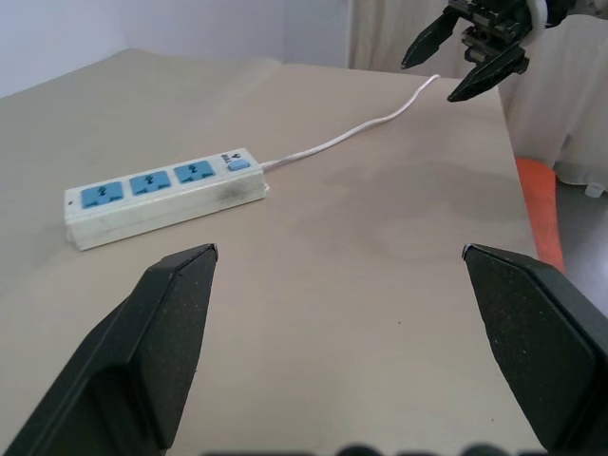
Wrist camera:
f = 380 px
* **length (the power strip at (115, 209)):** 0.173m.
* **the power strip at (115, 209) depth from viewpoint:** 0.312m.
